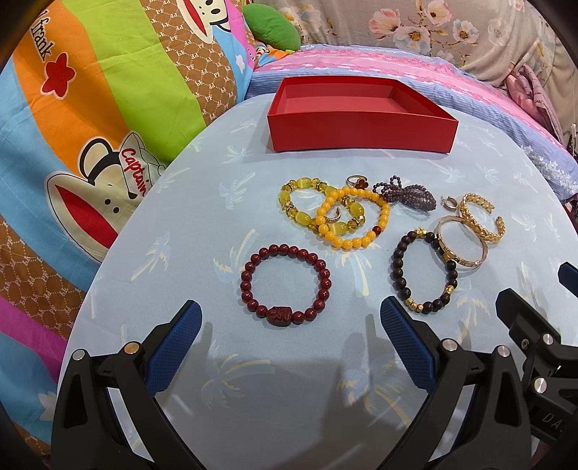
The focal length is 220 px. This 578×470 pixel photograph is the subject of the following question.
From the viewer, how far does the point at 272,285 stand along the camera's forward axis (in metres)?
0.152

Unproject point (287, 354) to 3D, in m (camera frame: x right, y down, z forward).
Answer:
(-0.001, 0.072, 0.120)

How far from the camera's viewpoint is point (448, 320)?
0.378 ft

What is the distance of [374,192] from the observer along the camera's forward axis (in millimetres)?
190

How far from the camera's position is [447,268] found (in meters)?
0.139

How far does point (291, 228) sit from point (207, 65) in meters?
0.391

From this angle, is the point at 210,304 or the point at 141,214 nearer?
the point at 210,304

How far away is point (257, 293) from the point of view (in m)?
0.149

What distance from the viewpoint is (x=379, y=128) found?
21.9 cm

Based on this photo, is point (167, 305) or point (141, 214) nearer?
point (167, 305)

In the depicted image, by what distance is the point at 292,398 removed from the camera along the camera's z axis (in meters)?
0.102

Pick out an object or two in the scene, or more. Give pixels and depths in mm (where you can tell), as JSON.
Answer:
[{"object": "light blue palm-print cloth", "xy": [253, 398], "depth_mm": 104}, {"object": "shallow red box", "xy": [361, 134], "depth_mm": 229}, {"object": "dark red bead bracelet", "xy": [285, 286]}]

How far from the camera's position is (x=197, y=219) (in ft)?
0.659

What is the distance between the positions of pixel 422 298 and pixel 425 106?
0.307m

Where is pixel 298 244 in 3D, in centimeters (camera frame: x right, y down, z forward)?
(0.7, 0.8, 17.1)

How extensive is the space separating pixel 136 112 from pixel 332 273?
328 millimetres

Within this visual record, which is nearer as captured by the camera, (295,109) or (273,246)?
(273,246)

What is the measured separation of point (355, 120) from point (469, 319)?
221 millimetres
